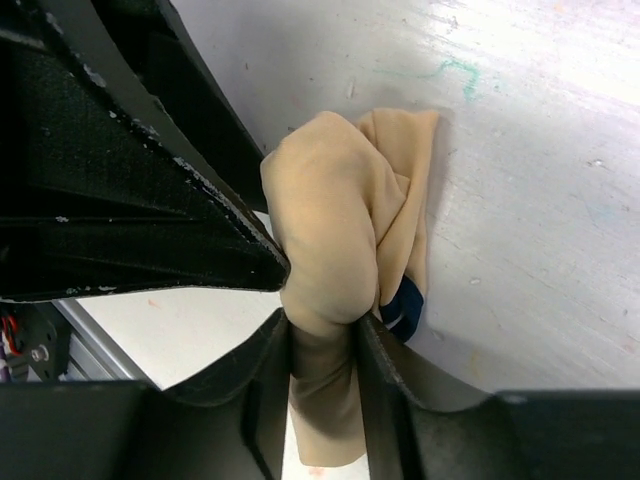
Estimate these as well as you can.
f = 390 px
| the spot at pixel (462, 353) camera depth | 136 millimetres. |
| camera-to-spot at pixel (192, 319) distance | 213 millimetres. |
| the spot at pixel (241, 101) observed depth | 163 millimetres. |
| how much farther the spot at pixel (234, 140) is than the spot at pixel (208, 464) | 90 millimetres. |
